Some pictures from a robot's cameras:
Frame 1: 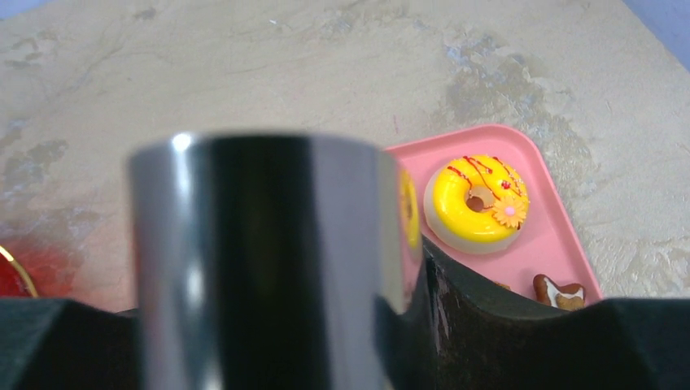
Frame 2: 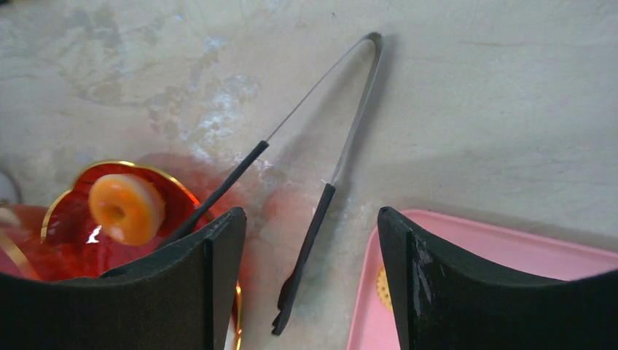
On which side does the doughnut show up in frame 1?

Right.

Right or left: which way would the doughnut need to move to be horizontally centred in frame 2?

Right.

